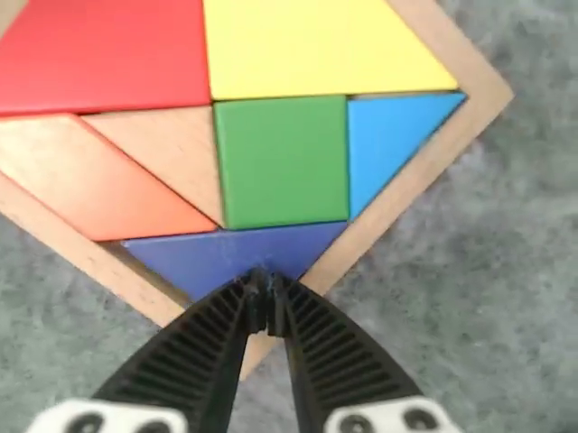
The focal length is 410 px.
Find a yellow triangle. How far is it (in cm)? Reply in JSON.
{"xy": [272, 47], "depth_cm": 10.6}
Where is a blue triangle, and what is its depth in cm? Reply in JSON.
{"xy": [390, 128], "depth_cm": 11.6}
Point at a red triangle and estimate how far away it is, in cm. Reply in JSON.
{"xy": [77, 56], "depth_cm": 10.4}
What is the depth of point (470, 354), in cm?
14.5
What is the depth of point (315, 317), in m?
0.106
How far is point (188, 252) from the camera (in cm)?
11.9
